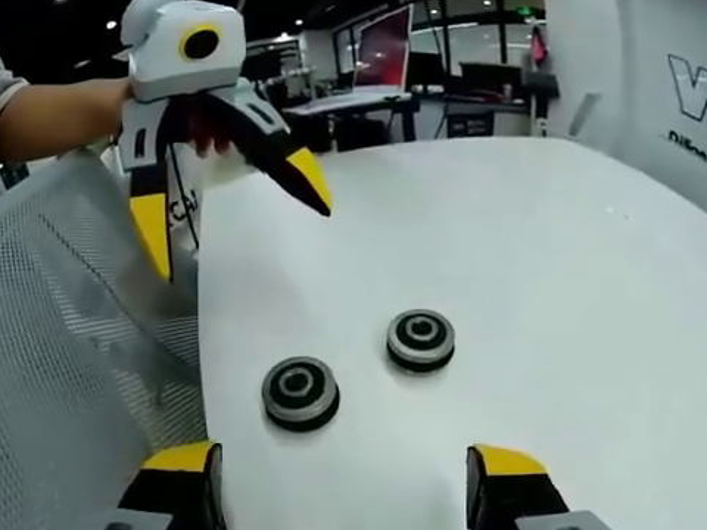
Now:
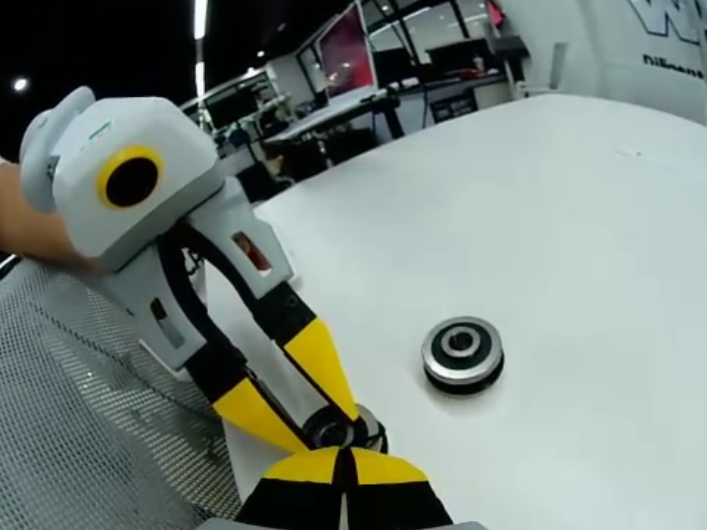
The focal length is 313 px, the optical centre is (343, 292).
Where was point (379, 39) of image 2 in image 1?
[417, 39]
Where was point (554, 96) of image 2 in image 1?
[569, 143]
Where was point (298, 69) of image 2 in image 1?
[330, 46]
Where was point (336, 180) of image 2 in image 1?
[342, 163]
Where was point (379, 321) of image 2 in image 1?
[354, 297]
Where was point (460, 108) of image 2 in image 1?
[475, 126]
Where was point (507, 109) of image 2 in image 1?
[521, 142]
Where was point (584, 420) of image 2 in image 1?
[511, 418]
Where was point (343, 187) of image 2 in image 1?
[349, 171]
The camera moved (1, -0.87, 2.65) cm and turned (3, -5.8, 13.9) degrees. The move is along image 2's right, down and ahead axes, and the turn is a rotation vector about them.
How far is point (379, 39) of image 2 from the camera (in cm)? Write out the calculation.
Match in image 1: (417, 39)
Lens distortion: too large to triangulate
Depth by eye ≈ 247.1 cm
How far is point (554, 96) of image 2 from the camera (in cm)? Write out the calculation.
Match in image 1: (569, 143)
Lens distortion: too large to triangulate
Depth by eye ≈ 56.7 cm
